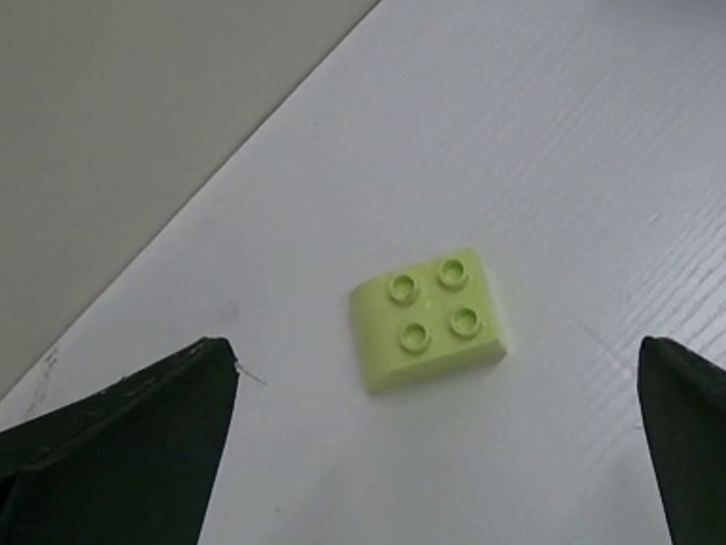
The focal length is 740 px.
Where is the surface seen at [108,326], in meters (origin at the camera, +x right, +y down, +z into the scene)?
(-0.092, 0.020, 0.285)

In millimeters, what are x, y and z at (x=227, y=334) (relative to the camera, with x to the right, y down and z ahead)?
(-47, 22, 268)

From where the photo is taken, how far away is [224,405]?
0.15 m

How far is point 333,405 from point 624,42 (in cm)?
16.3

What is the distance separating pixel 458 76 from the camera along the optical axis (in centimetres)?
27.2

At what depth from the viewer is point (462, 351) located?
0.22m

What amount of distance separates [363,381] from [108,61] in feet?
0.41

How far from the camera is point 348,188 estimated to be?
0.891 feet

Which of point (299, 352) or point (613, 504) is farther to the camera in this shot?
point (299, 352)

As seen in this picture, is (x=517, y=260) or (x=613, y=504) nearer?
(x=613, y=504)

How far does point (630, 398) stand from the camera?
218 mm

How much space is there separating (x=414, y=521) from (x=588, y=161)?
131 mm

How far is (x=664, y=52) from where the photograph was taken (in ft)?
0.82

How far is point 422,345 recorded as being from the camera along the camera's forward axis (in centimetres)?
22.1

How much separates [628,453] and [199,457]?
13.4 centimetres

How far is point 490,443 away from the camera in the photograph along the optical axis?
0.746ft
